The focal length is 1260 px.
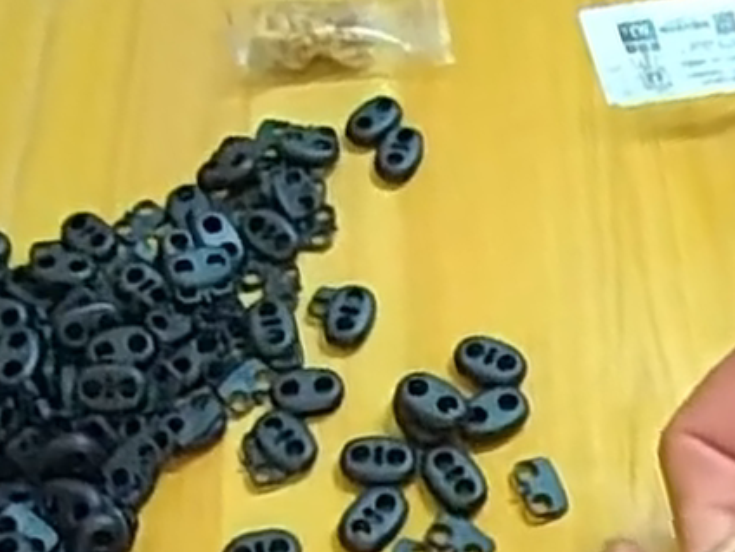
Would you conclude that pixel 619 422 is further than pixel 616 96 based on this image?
No

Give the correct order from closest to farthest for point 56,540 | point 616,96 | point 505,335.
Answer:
point 56,540
point 505,335
point 616,96

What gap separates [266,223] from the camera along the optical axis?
409 millimetres

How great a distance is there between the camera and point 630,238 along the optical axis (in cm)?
41.2

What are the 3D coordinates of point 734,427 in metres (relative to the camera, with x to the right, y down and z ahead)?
(0.083, 0.034, 0.287)

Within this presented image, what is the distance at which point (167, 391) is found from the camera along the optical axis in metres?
0.38

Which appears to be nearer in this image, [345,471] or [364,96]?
[345,471]

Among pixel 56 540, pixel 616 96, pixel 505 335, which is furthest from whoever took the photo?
pixel 616 96

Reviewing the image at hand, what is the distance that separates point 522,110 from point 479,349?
0.359 feet

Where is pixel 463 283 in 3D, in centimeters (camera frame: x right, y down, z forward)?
(3.0, 0.3, 39.8)

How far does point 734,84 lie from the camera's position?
1.454 feet

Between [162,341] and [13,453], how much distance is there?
0.06m

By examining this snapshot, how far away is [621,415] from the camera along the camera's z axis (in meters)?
0.37

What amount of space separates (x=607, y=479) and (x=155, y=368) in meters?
0.14

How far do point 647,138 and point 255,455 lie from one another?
17.5 cm

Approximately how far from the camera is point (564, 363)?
0.38 m

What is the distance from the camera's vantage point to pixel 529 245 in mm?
412

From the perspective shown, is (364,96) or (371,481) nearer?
(371,481)

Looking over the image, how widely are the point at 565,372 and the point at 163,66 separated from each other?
193 millimetres

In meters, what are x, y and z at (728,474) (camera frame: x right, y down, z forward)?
(0.081, 0.045, 0.285)

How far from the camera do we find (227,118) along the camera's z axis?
450 mm

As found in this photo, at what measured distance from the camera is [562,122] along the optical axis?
0.45 meters

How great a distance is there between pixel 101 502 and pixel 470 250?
5.63 inches
